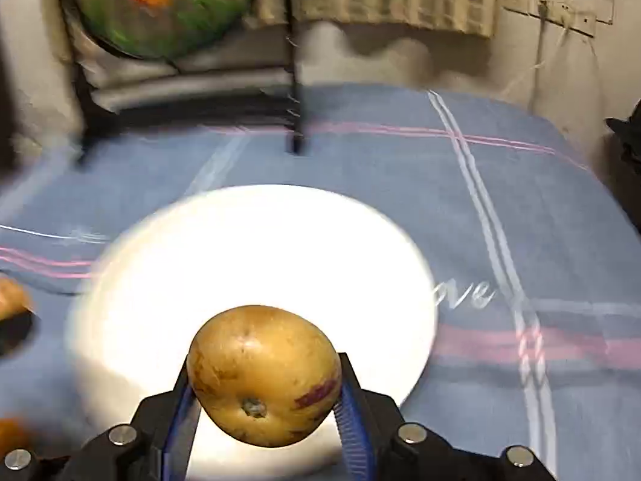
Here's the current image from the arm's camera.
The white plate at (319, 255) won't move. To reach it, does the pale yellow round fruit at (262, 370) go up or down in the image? up
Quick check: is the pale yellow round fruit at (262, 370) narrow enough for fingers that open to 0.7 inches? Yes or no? no
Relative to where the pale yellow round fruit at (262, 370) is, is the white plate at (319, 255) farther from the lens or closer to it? farther
